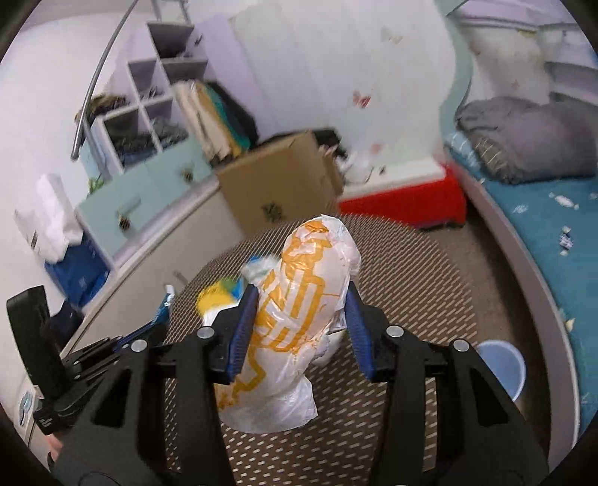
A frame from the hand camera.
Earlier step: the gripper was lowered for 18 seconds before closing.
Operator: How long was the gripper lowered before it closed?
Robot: It was lowered for 18 seconds.
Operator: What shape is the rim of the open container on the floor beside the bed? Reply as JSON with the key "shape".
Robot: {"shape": "round"}
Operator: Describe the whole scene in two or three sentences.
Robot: The view is a tilted look into a bedroom, with a bed covered in blue bedding on the right and a unit of cubbyholes and pale blue-green drawers on the left. In the middle, a gripper has hold of a printed plastic bag over a brown patterned surface. A cardboard box and a red box-like object with a white top stand behind it.
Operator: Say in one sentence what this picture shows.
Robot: A black gripper holds a white plastic bag with orange printing above a brown patterned surface in a bedroom.
Operator: Estimate depth: the spot at pixel <457, 230>. Answer in cm. Digits only.
Robot: 123.1
